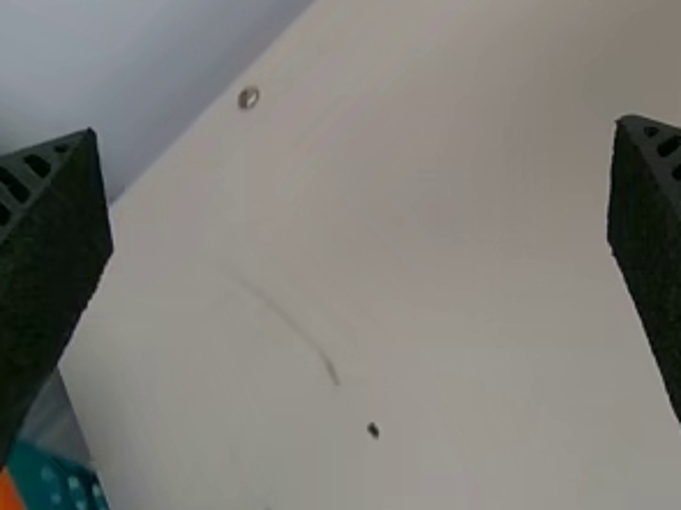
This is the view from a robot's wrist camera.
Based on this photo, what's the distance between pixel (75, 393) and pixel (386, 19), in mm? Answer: approximately 257 millimetres
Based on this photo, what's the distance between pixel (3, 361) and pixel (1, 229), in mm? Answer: approximately 15 millimetres
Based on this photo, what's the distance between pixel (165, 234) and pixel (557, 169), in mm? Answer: approximately 226 millimetres
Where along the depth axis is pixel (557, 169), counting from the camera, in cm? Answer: approximately 38.7 centimetres
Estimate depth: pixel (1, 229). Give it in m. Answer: approximately 0.110 metres
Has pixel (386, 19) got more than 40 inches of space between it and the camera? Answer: no
